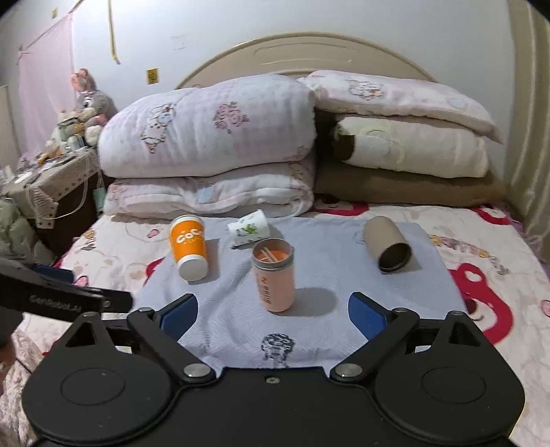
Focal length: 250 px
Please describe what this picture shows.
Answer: The picture shows several cups or similar containers, some upright and some lying on their sides, on a pale cloth spread over a bed with folded bedding at its head, while black gripper parts are visible in the foreground.
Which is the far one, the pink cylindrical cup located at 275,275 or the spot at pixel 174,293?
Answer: the spot at pixel 174,293
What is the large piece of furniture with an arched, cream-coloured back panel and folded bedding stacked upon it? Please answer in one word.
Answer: Bed
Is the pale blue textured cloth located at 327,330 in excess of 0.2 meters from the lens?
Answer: yes
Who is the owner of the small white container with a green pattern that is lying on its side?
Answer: The photo cannot show this.
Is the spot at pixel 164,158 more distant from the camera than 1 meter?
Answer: no
